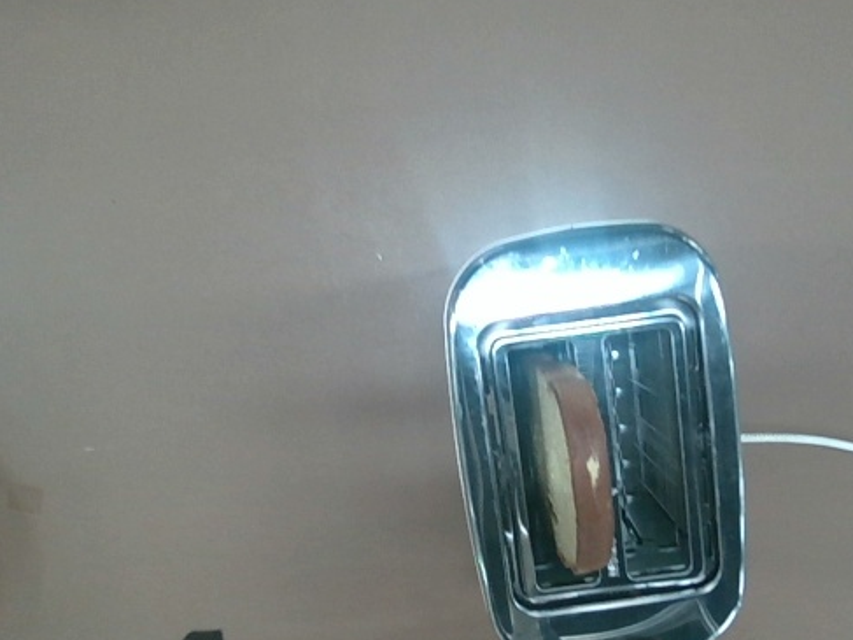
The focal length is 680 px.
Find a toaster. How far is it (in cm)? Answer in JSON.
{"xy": [655, 446], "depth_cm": 43.9}
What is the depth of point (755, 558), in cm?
57.1
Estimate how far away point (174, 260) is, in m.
0.541
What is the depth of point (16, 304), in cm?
54.8
